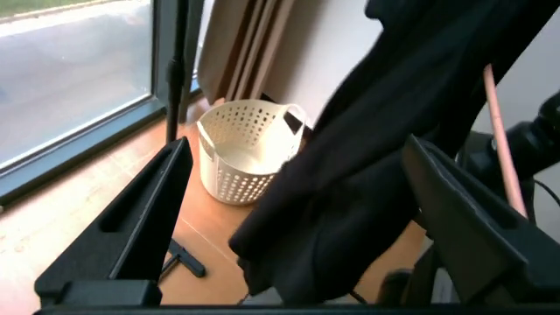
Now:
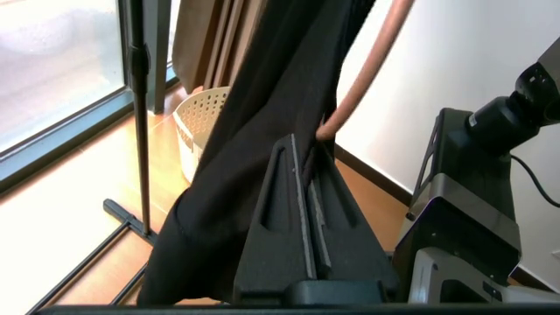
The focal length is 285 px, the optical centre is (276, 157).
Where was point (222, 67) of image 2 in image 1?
[245, 80]
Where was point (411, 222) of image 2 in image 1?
[431, 241]
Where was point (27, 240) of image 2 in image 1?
[51, 237]
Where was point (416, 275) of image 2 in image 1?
[437, 292]
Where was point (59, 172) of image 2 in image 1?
[85, 174]
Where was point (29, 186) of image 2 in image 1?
[56, 186]
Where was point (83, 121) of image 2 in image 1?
[110, 126]
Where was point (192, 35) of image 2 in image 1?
[218, 49]
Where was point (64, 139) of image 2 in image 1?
[91, 143]
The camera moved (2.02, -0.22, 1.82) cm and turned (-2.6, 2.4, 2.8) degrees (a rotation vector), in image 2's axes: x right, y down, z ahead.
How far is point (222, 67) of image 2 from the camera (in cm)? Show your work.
In image 1: (245, 80)
Lens distortion: small
With the camera's turn undone = (245, 80) rotated by (2.6, -2.4, -2.8) degrees = (228, 67)
Shift in x = 228 - 222 = 6 px, too small to triangulate
Depth: about 124.4 cm
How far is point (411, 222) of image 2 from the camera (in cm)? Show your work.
In image 1: (431, 241)
Lens distortion: small
With the camera's turn undone = (431, 241) rotated by (2.6, -2.4, -2.8) degrees = (418, 218)
Shift in x = 418 - 411 = 7 px, too small to triangulate
Depth: about 41.0 cm
